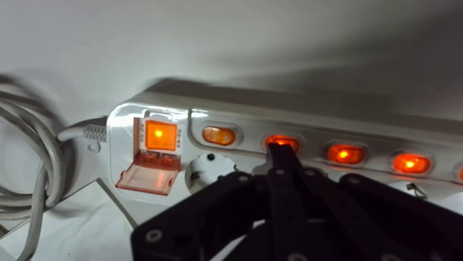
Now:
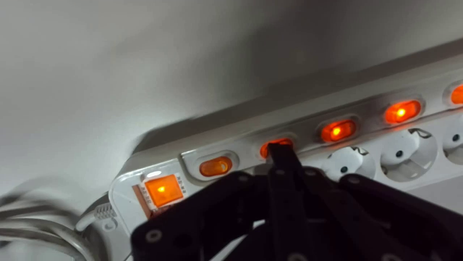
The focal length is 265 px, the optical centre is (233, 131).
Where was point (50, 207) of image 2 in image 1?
[39, 104]
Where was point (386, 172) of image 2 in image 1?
hidden
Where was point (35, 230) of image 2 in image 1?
[17, 116]
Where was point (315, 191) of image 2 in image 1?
on the gripper
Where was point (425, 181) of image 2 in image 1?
hidden
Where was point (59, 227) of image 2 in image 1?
[40, 124]
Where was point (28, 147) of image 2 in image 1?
[41, 36]
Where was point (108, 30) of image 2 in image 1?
out of view
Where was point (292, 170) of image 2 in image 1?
on the gripper
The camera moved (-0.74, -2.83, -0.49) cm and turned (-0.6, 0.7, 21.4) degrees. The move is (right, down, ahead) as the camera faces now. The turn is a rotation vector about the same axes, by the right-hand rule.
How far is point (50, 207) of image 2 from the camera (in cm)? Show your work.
Match in image 1: (39, 104)
Lens distortion: small
Without the rotation = (39, 104) rotated by (0.6, -0.7, -21.4) degrees = (37, 175)
Disparity in y = 175 - 207 = -32 px
Pixels from centre = 175 - 131 = 44 px
Depth = (focal length * move down - pixels from centre * move ahead) / disparity = (265 * (-2.83) - 44 * (-0.49)) / (-32) = (-749.95 - (-21.56)) / (-32) = -728.39 / (-32) = 22.8 cm
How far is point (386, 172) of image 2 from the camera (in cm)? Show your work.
Match in image 1: hidden, so can't triangulate
Estimated depth ≈ 18.7 cm
